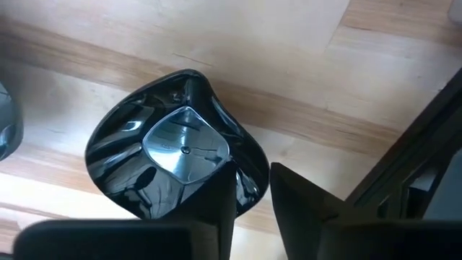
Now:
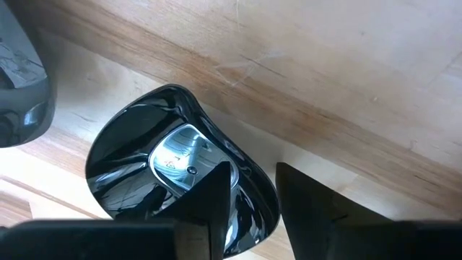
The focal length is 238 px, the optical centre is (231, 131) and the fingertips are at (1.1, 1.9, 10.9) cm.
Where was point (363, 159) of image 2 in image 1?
[294, 123]
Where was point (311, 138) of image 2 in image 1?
[250, 113]
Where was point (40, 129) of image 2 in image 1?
[11, 149]
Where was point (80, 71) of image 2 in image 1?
[41, 89]
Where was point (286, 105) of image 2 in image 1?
[222, 89]
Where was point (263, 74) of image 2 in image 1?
[196, 66]
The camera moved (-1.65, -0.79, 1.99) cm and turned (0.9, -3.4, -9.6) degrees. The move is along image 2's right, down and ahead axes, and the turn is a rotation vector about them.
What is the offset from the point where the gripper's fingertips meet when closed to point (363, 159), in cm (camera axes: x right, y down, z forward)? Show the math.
Match in image 1: (294, 123)
Lens distortion: small
Corrected for the turn = (294, 123) rotated by (-0.9, 3.4, 9.6) degrees = (309, 139)
Parallax in x = 309 - 363 = -54 px
Pixels from centre = 309 - 231 = 78 px
Depth = (focal length × move right - pixels from centre × move ahead) / parallax = (238 × (-1.65) - 78 × 1.99) / (-54) = (-392.7 - 155.22) / (-54) = -547.92 / (-54) = 10.1 cm
Right of the camera = (x - centre x) × depth / focal length = (363 - 231) × 10.1 / 238 = 5.6 cm
Down from the camera = (y - centre y) × depth / focal length = (159 - 131) × 10.1 / 238 = 1.2 cm
From the fingertips = (right, down, depth) - fingertips = (5.6, 1.2, 10.1) - (1.1, 1.9, 10.9) = (4.5, -0.7, -0.8) cm
Between the fingers? maybe
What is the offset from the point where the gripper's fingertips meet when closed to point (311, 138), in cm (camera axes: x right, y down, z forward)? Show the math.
Match in image 1: (250, 113)
Lens distortion: small
Corrected for the turn = (250, 113) rotated by (-0.9, 3.4, 9.6) degrees = (267, 121)
Parallax in x = 267 - 311 = -44 px
Pixels from centre = 267 - 231 = 36 px
Depth = (focal length × move right - pixels from centre × move ahead) / parallax = (238 × (-1.65) - 36 × 1.99) / (-44) = (-392.7 - 71.64) / (-44) = -464.34 / (-44) = 10.6 cm
Right of the camera = (x - centre x) × depth / focal length = (311 - 231) × 10.6 / 238 = 3.6 cm
Down from the camera = (y - centre y) × depth / focal length = (138 - 131) × 10.6 / 238 = 0.3 cm
From the fingertips = (right, down, depth) - fingertips = (3.6, 0.3, 10.6) - (1.1, 1.9, 10.9) = (2.5, -1.6, -0.3) cm
Between the fingers? maybe
